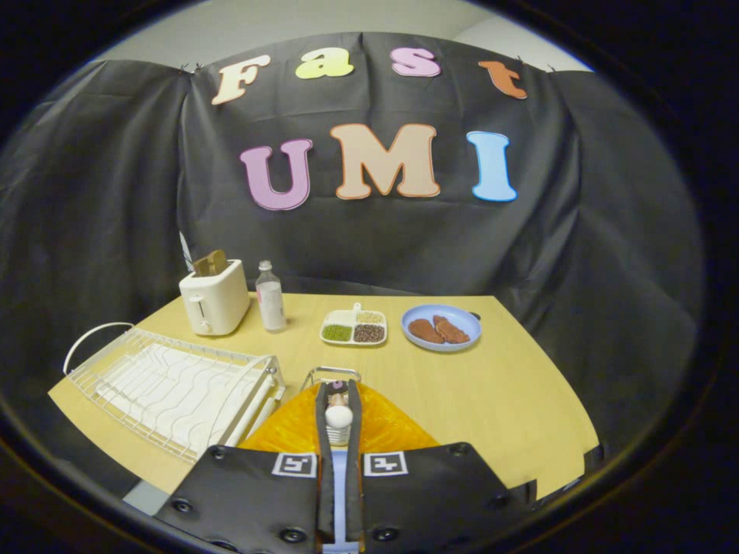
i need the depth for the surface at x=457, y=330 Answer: Roughly 59.7 cm.
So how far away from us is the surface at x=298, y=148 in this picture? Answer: Roughly 81.1 cm.
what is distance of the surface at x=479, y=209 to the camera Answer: Roughly 83.6 cm.
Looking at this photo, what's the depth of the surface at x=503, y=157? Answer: Roughly 76.0 cm.
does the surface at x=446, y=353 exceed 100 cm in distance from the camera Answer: No.
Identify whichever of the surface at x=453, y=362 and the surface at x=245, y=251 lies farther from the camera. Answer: The surface at x=245, y=251.
